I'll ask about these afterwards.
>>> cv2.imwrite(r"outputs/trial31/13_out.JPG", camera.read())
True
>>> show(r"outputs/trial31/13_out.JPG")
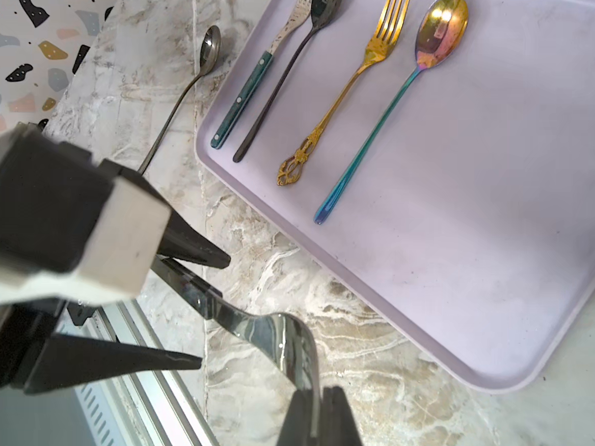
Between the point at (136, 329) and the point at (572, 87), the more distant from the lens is the point at (136, 329).
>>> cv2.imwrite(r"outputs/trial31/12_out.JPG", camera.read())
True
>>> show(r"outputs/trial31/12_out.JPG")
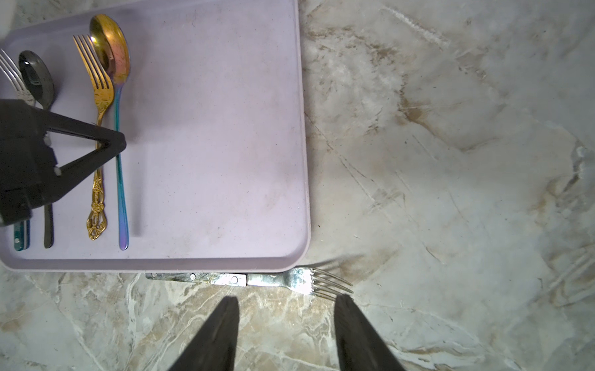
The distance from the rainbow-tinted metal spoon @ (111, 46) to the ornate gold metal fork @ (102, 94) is 2.6 in.
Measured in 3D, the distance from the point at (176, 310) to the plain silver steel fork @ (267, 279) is 4.3 in.
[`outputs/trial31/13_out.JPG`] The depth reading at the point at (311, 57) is 13.9 in.
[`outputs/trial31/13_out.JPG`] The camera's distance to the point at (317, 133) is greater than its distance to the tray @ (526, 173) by 3.7 in.
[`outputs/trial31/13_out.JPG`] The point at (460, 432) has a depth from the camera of 9.0 in.
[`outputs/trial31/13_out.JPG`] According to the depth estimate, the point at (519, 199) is 9.2 in from the camera.
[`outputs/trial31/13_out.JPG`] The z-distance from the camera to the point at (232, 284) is 13.9 in.
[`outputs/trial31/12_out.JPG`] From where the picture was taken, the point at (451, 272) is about 8.1 in away.
